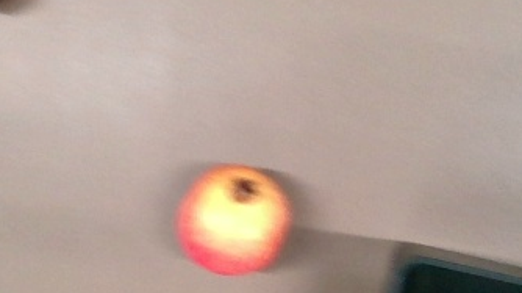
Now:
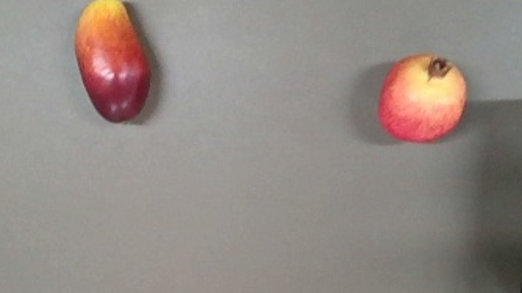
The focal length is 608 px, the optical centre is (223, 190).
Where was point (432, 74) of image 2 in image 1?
[236, 198]
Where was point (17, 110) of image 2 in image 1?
out of view
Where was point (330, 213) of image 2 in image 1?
out of view
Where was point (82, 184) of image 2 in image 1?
out of view
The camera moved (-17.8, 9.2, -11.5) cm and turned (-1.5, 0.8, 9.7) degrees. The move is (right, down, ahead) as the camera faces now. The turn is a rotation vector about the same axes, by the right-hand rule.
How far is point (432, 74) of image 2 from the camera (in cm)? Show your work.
Match in image 1: (236, 198)
Lens distortion: small
Without the rotation = (236, 198) rotated by (1.5, -0.8, -9.7) degrees = (227, 181)
Disparity in x = 227 - 432 = -205 px
Pixels from centre = 227 - 223 = 4 px
Depth = (focal length * move right - pixels from centre * move ahead) / disparity = (608 * (-17.8) - 4 * (-11.5)) / (-205) = (-10822.4 - (-46)) / (-205) = -10776.4 / (-205) = 52.6 cm
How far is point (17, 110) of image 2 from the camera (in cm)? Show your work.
Match in image 1: out of view, so can't triangulate
Depth by eye: about 65.5 cm
